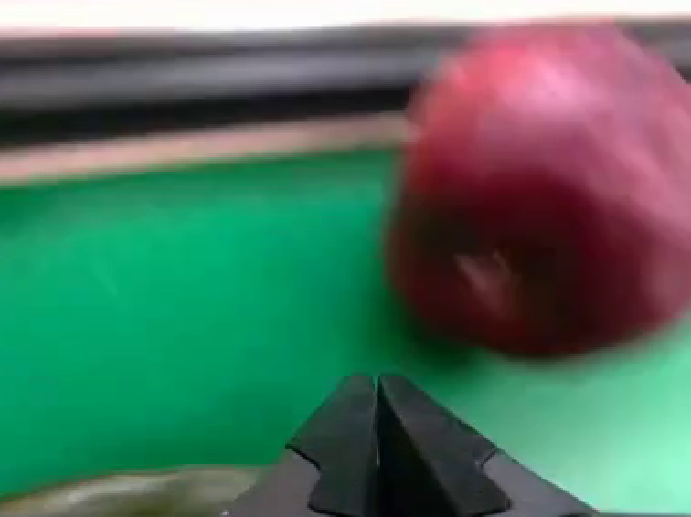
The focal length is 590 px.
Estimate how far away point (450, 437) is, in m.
0.078
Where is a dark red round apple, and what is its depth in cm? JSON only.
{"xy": [560, 223], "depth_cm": 10.5}
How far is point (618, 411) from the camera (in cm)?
15.3
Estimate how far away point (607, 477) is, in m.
0.146
